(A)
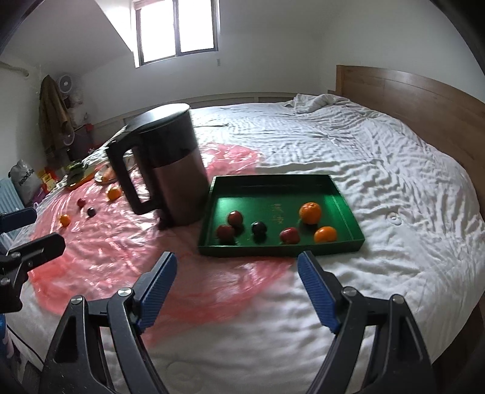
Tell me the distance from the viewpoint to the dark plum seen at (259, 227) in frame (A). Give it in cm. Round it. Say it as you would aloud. thirty-four centimetres
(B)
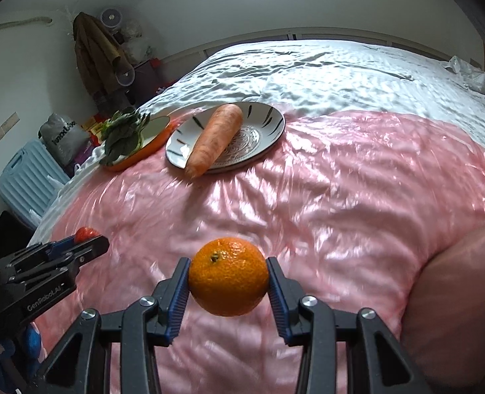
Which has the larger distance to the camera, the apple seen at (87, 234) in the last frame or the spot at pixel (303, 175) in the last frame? the spot at pixel (303, 175) in the last frame
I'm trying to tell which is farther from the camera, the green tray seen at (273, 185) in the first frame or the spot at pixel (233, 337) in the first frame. the green tray seen at (273, 185) in the first frame
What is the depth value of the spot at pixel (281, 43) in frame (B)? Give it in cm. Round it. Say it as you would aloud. eighty-two centimetres
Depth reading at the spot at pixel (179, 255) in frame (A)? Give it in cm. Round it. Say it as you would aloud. thirty-one centimetres
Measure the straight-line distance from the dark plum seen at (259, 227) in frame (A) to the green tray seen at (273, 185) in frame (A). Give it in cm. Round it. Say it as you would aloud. seventeen centimetres
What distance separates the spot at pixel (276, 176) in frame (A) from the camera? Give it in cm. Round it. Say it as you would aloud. forty-six centimetres
